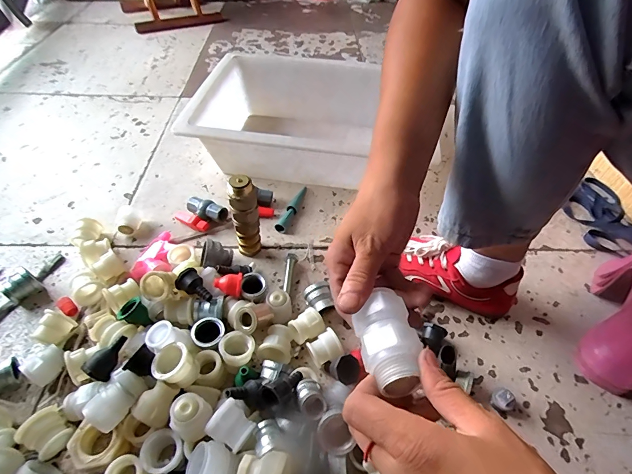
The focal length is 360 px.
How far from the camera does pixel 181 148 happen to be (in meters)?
0.776

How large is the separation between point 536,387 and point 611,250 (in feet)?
1.087

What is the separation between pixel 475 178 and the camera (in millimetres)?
326

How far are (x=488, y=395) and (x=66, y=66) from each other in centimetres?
130.9

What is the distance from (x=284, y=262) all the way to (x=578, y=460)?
447mm

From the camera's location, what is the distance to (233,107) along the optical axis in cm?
81.5

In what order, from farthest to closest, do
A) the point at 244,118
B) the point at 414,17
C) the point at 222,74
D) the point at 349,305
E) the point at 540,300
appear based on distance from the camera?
the point at 244,118, the point at 222,74, the point at 540,300, the point at 414,17, the point at 349,305

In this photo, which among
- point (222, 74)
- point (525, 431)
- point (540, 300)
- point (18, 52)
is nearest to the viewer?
point (525, 431)

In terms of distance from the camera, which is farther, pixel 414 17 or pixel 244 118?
pixel 244 118

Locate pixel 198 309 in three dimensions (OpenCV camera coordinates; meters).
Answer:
(-0.158, 0.098, 0.485)

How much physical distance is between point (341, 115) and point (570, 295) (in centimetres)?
58.2

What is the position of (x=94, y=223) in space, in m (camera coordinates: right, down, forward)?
(-0.360, -0.022, 0.584)

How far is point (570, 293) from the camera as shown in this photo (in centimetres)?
57.0

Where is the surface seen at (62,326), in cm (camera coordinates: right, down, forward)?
(-33.4, 11.8, 47.3)

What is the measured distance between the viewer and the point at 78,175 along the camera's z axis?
72.2cm

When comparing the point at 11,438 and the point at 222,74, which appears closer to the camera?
the point at 11,438

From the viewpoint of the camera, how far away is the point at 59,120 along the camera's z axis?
867 millimetres

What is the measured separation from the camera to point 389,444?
0.183m

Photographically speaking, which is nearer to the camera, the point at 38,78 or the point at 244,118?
the point at 244,118

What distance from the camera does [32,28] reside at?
1.251 meters

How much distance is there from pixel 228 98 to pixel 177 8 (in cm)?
72.6

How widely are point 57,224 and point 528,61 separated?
0.714m

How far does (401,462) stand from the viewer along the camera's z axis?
17.7 centimetres
